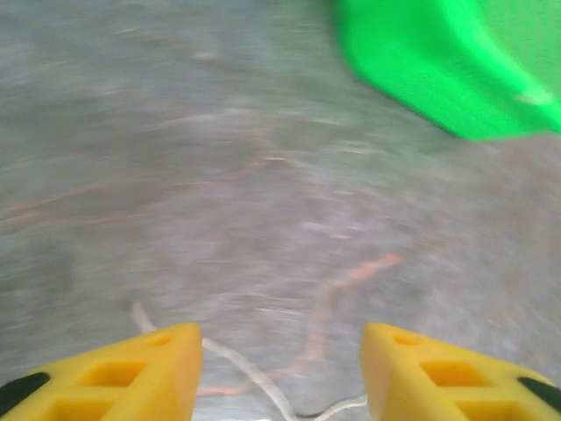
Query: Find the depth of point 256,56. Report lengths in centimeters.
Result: 21.6 cm
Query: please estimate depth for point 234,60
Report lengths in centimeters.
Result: 20.6 cm
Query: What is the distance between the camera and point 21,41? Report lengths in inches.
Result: 5.7 in
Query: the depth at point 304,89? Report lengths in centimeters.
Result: 23.6 cm
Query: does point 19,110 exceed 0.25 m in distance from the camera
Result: No
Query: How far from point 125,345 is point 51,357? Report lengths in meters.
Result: 0.087 m
